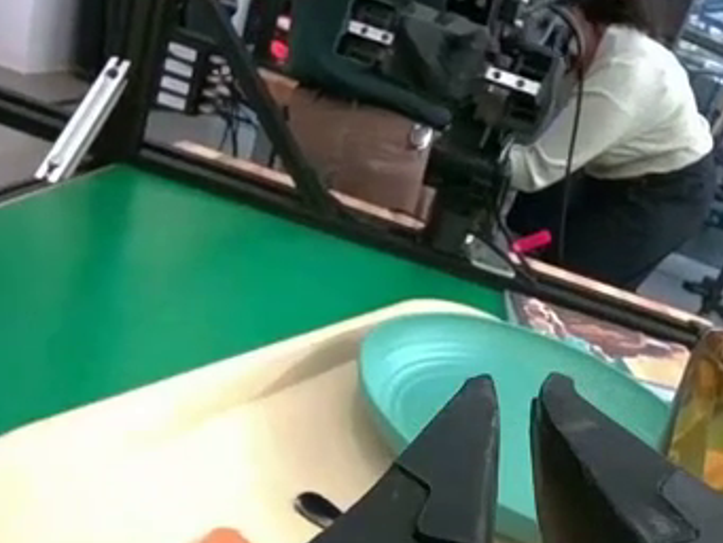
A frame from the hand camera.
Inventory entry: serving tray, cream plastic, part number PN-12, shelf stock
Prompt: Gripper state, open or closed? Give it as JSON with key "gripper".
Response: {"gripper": "open"}

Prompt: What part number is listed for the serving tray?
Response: The serving tray is listed as part number PN-12.

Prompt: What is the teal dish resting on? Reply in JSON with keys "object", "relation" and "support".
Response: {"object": "teal dish", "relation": "on", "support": "cream tray"}

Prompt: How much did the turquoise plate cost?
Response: Can't tell from the photo.

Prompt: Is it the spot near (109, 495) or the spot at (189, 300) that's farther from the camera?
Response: the spot at (189, 300)

